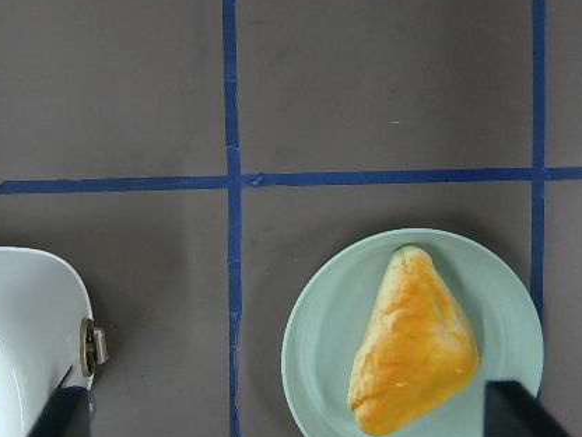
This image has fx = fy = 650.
If I'm looking through this camera, how far away is the small round knob at pixel (94, 342) (centimeters)? Roughly is fine. Format: JSON

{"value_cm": 45}

How much lateral travel brings the tool tip in line with the small round knob at pixel (94, 342) (centimeters)? Roughly is fine. Format: JSON Count right as positive.

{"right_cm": -11}

